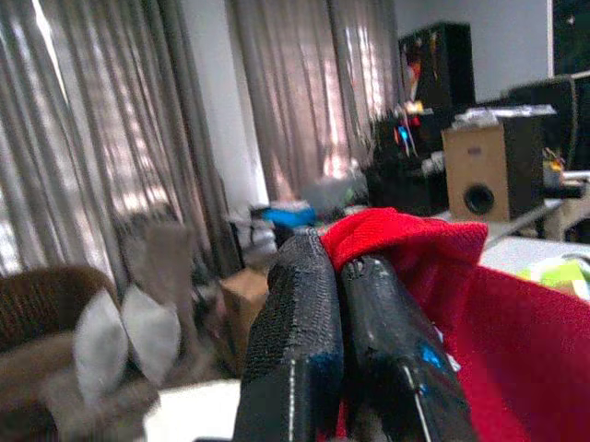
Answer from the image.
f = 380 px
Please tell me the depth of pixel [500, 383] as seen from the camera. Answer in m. It's about 0.104 meters away.
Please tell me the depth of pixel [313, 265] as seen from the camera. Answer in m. It's about 0.075 meters away.
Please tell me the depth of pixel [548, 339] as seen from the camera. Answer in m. It's about 0.101 meters away.
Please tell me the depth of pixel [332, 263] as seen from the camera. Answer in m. It's about 0.080 meters away.
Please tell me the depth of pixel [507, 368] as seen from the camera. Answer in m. It's about 0.105 meters away.
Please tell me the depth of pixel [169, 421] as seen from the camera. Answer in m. It's about 0.601 meters away.
